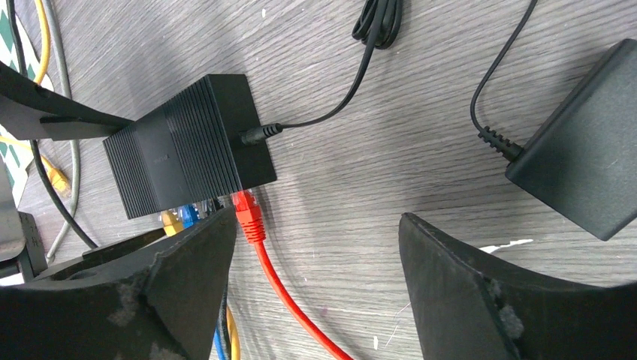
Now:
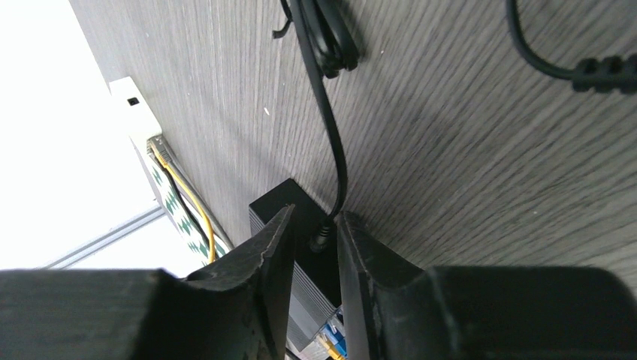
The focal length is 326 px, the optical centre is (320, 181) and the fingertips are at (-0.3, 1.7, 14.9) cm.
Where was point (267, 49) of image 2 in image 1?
out of view
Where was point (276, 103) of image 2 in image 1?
[280, 15]
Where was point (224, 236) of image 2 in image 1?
[65, 85]
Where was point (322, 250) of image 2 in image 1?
[250, 144]
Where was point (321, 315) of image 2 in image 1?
[207, 193]
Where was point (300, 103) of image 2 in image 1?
[307, 33]
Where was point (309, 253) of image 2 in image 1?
[239, 140]
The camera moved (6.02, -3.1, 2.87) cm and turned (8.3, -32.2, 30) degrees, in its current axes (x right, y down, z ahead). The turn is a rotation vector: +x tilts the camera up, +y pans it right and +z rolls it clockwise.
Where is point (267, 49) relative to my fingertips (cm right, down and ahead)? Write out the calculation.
Match in image 1: out of view, so can't triangulate
Depth ≈ 13.3 cm
Right of the camera = (x - centre x) * depth / focal length = (267 - 320) * 13.3 / 326 = -2.2 cm
Down from the camera = (y - centre y) * depth / focal length = (49 - 181) * 13.3 / 326 = -5.4 cm
Offset = (right, down, depth) - fingertips = (-2.2, -5.4, 13.3) - (-0.3, 1.7, 14.9) = (-1.9, -7.1, -1.6) cm
Would closing now pinch that exact spot? no
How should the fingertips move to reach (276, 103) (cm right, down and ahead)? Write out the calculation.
Match in image 1: (280, 15)
Lens distortion: small
Without the rotation = (280, 15) rotated by (-8.3, 32.2, -30) degrees = (394, 60)
Parallax in x = 394 - 276 = 118 px
Pixels from centre = 394 - 320 = 74 px
Depth = (focal length * move right - pixels from centre * move ahead) / parallax = (326 * 6.02 - 74 * 2.87) / 118 = (1962.52 - 212.38) / 118 = 1750.14 / 118 = 14.8 cm
Right of the camera = (x - centre x) * depth / focal length = (276 - 320) * 14.8 / 326 = -2.0 cm
Down from the camera = (y - centre y) * depth / focal length = (103 - 181) * 14.8 / 326 = -3.5 cm
Offset = (right, down, depth) - fingertips = (-2.0, -3.5, 14.8) - (-0.3, 1.7, 14.9) = (-1.7, -5.2, -0.1) cm
Would closing now pinch that exact spot? no
